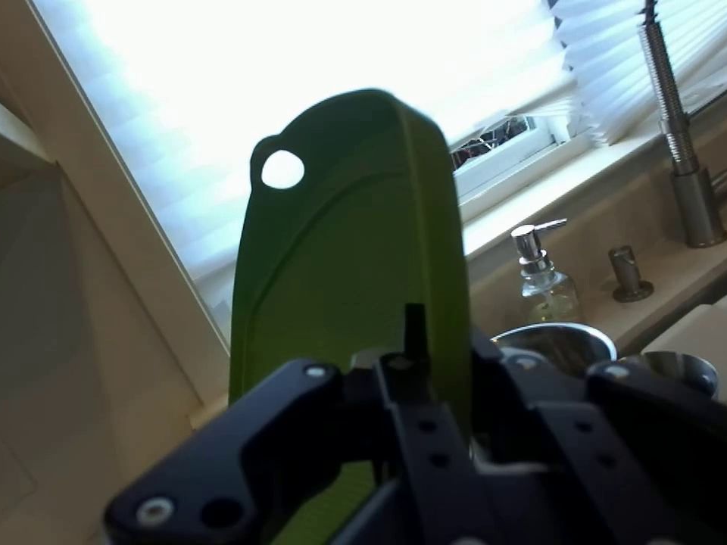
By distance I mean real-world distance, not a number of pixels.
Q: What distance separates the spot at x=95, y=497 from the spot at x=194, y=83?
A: ~50.0 centimetres
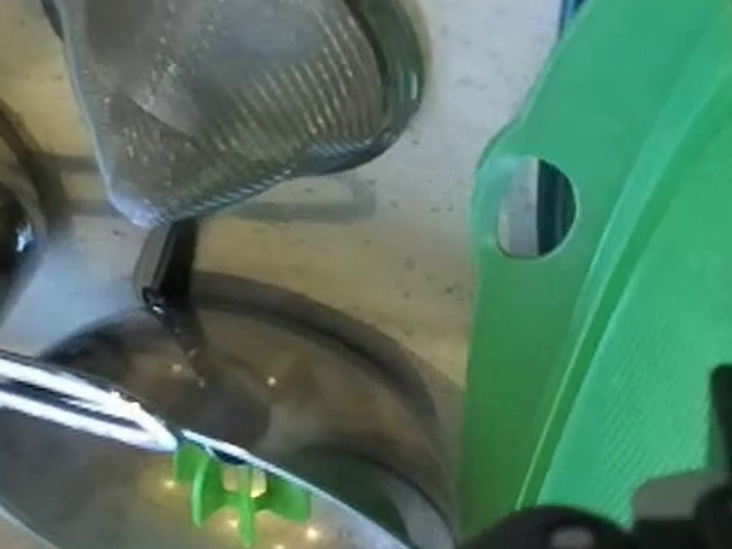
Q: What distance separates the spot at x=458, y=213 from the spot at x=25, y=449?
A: ~20.2 centimetres
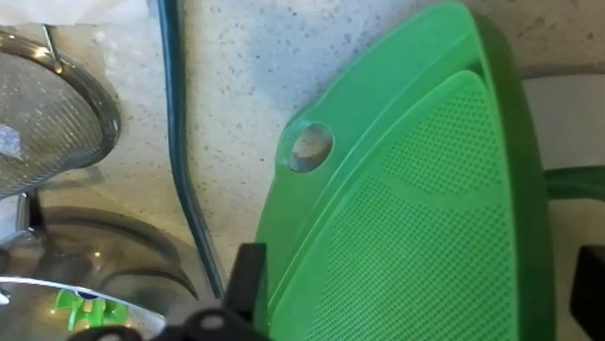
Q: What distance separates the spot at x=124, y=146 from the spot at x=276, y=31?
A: ~13.1 centimetres
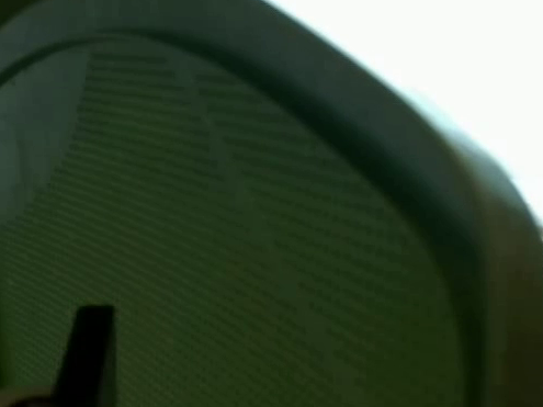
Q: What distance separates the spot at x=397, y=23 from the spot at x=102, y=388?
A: ~65.7 centimetres
